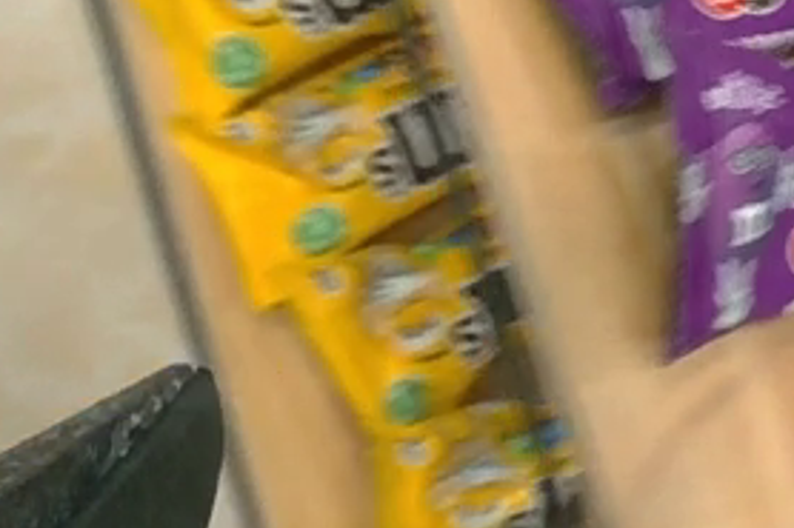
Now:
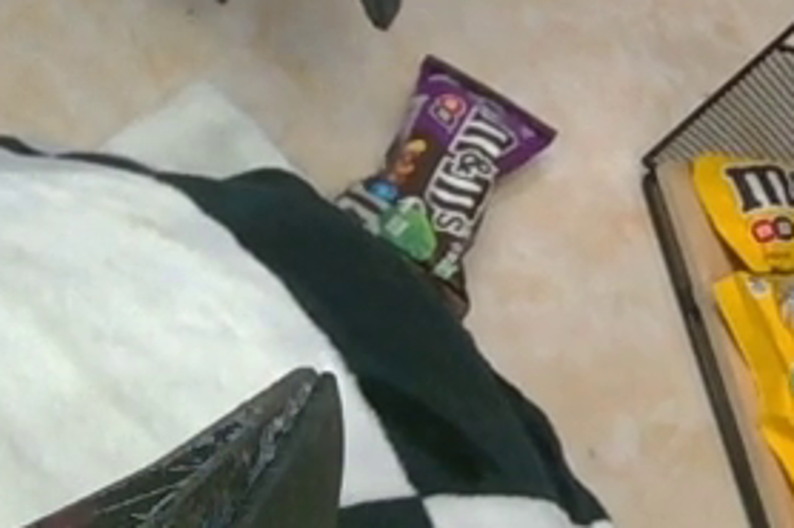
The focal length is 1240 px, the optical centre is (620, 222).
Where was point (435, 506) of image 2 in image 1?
out of view
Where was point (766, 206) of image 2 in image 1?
out of view
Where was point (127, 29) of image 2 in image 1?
out of view
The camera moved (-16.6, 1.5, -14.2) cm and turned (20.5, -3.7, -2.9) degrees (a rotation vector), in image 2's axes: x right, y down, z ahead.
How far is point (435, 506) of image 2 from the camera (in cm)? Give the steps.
In image 1: out of view, so can't triangulate
Depth by eye: about 24.3 cm
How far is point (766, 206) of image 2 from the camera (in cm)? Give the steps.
In image 1: out of view, so can't triangulate
Depth by eye: about 55.4 cm
